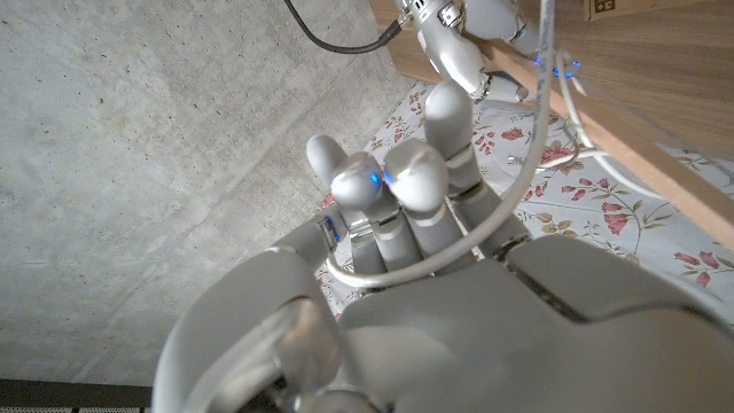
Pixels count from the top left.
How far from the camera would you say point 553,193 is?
In camera coordinates, point 553,193 has a depth of 50.9 centimeters.

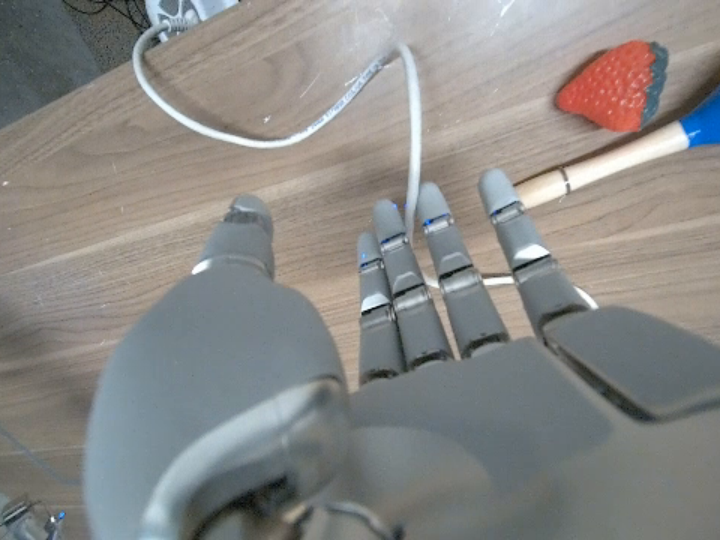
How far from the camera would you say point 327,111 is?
In camera coordinates, point 327,111 has a depth of 24.3 centimeters.

